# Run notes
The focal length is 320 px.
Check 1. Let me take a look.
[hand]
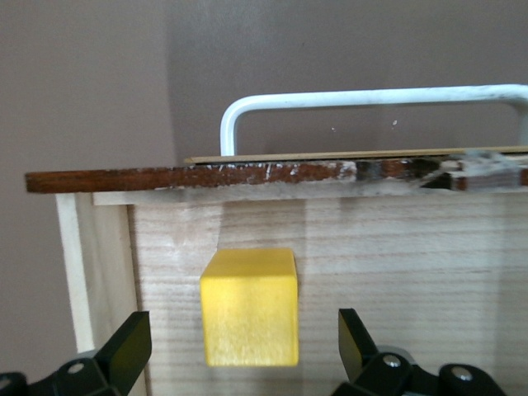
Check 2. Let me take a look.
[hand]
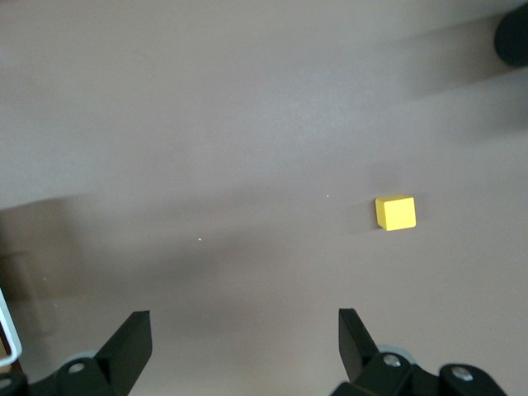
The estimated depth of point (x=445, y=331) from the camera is 23.9 inches.
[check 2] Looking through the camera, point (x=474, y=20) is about 20.8 inches away.
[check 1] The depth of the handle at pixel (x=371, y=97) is 6.2 inches.
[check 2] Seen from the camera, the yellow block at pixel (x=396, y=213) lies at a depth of 20.8 inches.
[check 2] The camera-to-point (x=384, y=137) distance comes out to 22.0 inches.
